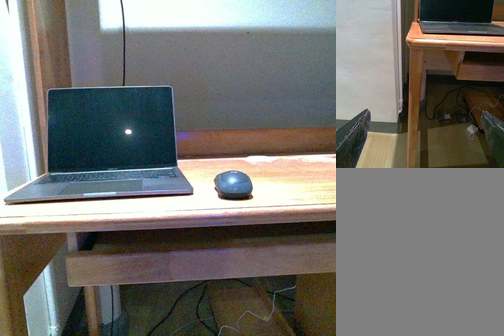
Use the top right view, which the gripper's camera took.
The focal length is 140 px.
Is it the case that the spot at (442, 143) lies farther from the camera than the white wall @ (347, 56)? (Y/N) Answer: Y.
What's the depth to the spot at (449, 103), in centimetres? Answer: Approx. 129.1 cm.
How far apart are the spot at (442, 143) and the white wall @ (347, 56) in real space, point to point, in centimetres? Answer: Approx. 77.8 cm.
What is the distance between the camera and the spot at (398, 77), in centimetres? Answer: Approx. 80.1 cm.
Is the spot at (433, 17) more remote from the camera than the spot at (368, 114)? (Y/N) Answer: Y.
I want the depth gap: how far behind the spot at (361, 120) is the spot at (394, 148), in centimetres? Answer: Approx. 78.4 cm.
